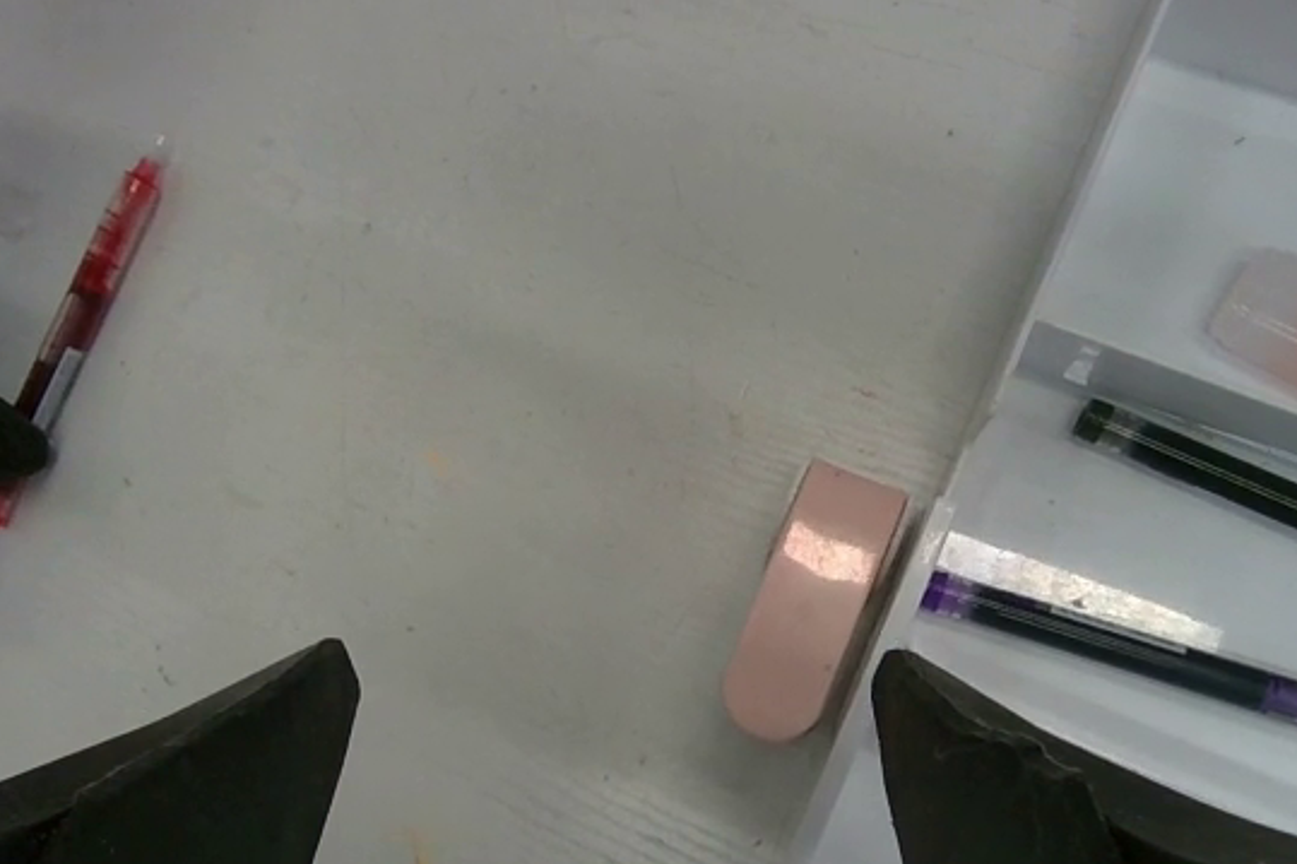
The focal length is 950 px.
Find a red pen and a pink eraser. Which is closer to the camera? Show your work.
Red pen: at (128, 215), depth ~ 26.8 cm
Pink eraser: at (845, 518), depth ~ 20.1 cm
Compare the depths: 20.1 < 26.8
Closer to the camera: pink eraser
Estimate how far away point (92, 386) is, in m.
0.270
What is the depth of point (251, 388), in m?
0.262
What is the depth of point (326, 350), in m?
0.258
